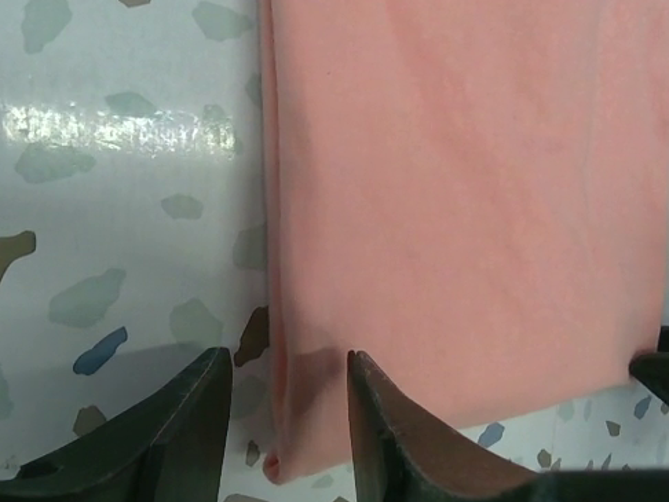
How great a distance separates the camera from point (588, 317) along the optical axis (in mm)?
236

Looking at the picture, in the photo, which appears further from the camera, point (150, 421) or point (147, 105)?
point (147, 105)

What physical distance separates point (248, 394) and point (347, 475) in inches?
2.17

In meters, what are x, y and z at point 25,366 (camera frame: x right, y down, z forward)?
(-0.077, 0.029, 0.129)

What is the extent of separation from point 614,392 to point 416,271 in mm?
185

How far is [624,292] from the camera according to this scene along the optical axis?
0.250 meters

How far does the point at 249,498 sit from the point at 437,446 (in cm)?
11.1

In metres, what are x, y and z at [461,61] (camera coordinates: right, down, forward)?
(0.042, -0.062, 0.179)

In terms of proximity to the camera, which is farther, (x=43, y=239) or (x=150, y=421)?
(x=43, y=239)

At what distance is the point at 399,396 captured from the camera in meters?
0.104

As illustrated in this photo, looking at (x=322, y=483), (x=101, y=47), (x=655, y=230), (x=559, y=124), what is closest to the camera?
(x=101, y=47)

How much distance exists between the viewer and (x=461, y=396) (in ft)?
0.634

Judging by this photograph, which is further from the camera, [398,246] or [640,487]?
[398,246]

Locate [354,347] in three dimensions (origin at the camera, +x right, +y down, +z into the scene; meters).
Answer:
(0.006, 0.030, 0.164)

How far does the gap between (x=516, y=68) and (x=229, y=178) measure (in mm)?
111

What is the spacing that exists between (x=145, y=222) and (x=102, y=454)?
0.256 ft

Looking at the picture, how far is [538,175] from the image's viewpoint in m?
0.205

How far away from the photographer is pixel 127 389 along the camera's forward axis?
0.471 feet

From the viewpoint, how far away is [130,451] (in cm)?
7.7

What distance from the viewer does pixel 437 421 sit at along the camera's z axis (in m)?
0.093

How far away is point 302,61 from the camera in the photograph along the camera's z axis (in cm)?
14.9

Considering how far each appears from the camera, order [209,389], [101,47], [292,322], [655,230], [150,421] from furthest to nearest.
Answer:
[655,230] > [292,322] > [101,47] > [209,389] > [150,421]

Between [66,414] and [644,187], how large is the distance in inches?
9.98
